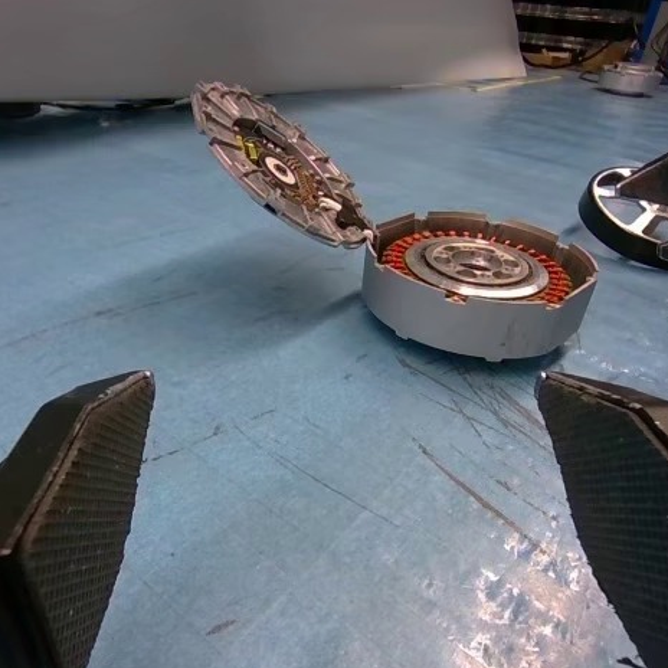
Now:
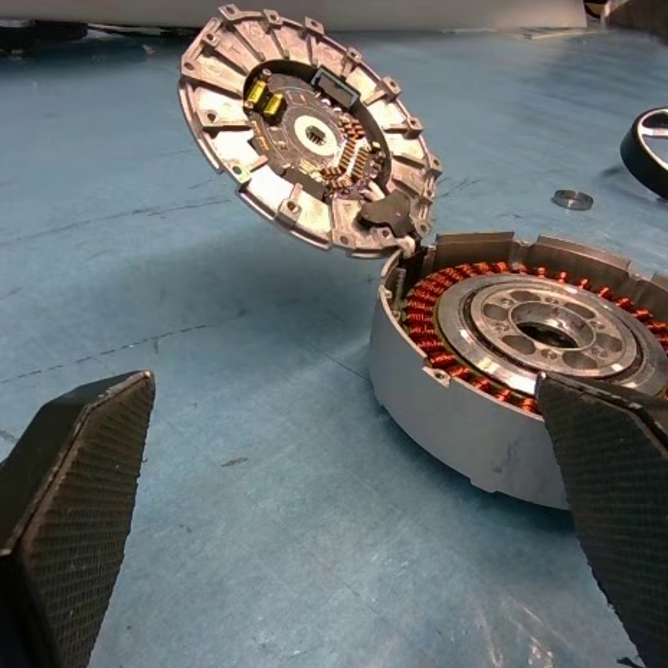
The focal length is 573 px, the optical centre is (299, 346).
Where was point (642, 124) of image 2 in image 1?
[597, 184]
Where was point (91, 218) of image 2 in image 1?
[49, 324]
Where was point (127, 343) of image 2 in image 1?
hidden
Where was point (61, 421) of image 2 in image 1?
on the gripper
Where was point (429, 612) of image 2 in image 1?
out of view
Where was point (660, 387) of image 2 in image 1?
hidden
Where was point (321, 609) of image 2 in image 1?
out of view
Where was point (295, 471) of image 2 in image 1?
[287, 629]
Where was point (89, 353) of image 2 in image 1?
hidden
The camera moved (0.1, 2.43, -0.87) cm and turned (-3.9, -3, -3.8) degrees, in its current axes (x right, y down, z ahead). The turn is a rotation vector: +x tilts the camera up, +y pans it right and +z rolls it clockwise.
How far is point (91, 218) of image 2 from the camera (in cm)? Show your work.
Same point in image 1: (49, 324)
Lens distortion: small
Corrected for the turn = (49, 324) rotated by (3.9, 3, 3.8) degrees = (86, 270)
Parallax in y = 270 − 218 = 52 px
Pixels from centre = 270 − 346 = -76 px
Depth = (focal length × move down − pixels from centre × move ahead) ÷ parallax = (573 × 2.43 − (-76) × (-0.87)) ÷ 52 = (1392.39 − 66.12) ÷ 52 = 1326.27 ÷ 52 = 25.5 cm
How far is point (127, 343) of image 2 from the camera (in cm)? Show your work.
Same point in image 1: hidden, so can't triangulate
Estimated depth ≈ 17.6 cm
